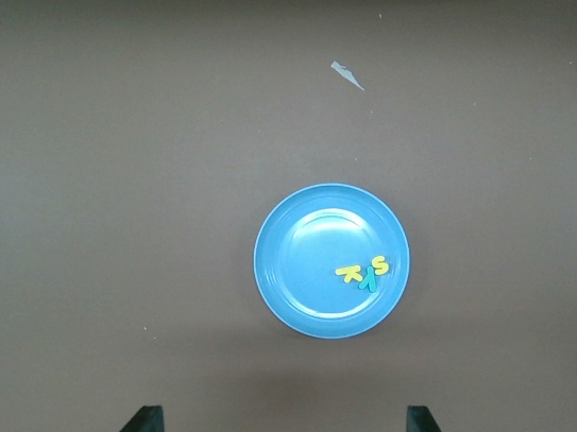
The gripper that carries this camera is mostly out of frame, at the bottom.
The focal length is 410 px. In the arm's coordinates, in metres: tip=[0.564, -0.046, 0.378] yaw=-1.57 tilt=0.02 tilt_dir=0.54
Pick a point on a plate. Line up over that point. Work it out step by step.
Plate: pixel (304, 266)
Spot straight below the gripper: (308, 286)
Gap right in the picture ~ -0.004 m
Gap up in the picture ~ 0.026 m
Picture right, in the arm's axes = (cos(yaw), sin(yaw)) = (cos(-1.57), sin(-1.57)) = (0.001, -1.000)
Picture up, in the arm's axes = (-sin(yaw), cos(yaw)) = (1.000, 0.001)
Move = gap right * picture right + gap up * picture up = -0.004 * (0.001, -1.000) + 0.026 * (1.000, 0.001) = (0.026, 0.004) m
Target = tip + move = (0.564, -0.046) + (0.026, 0.004) = (0.590, -0.042) m
Distance to move = sqrt(0.026**2 + 0.004**2) = 0.026 m
Lined up before moving (within 0.02 m)? 0.026 >= 0.02, so no
